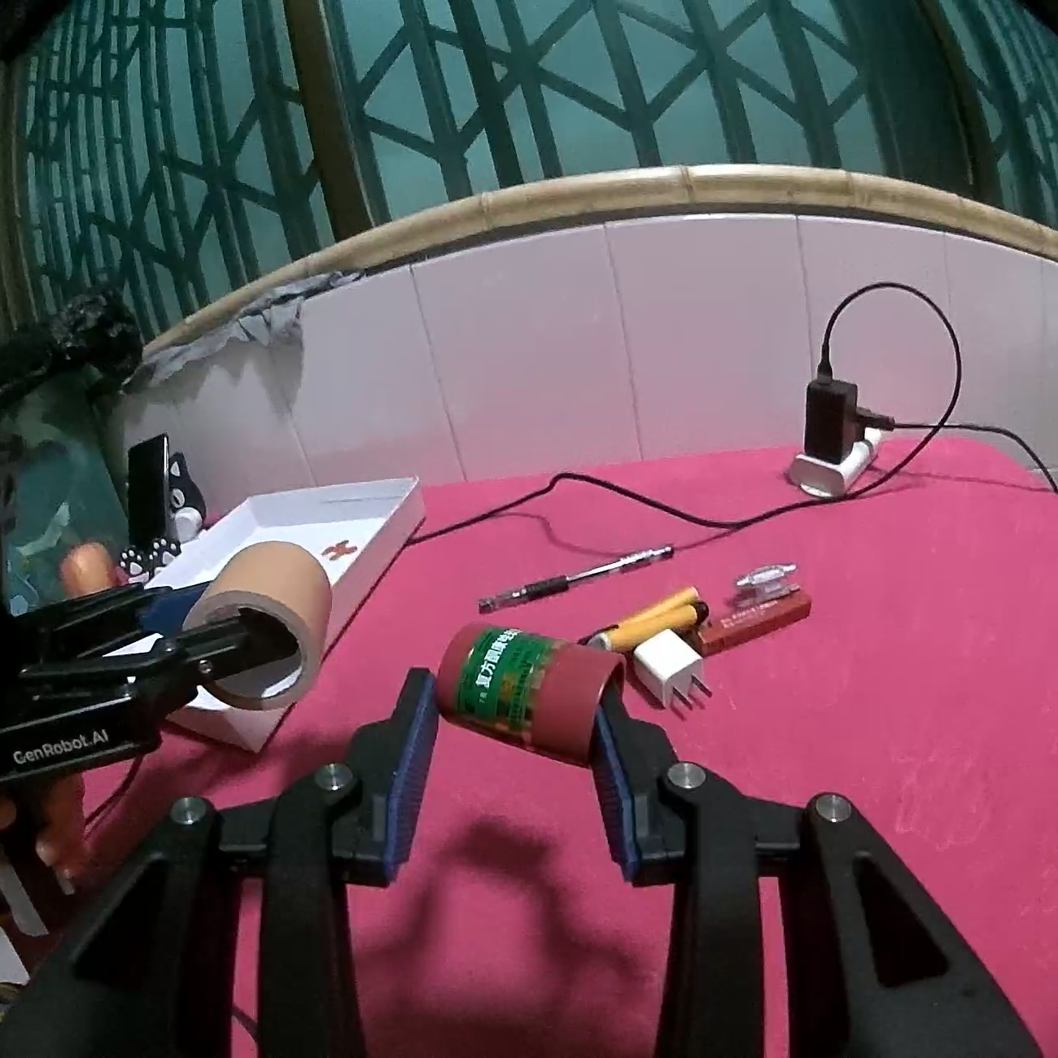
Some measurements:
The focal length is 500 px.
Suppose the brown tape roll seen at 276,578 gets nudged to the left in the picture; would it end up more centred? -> no
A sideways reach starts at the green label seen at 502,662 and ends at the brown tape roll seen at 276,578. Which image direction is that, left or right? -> left
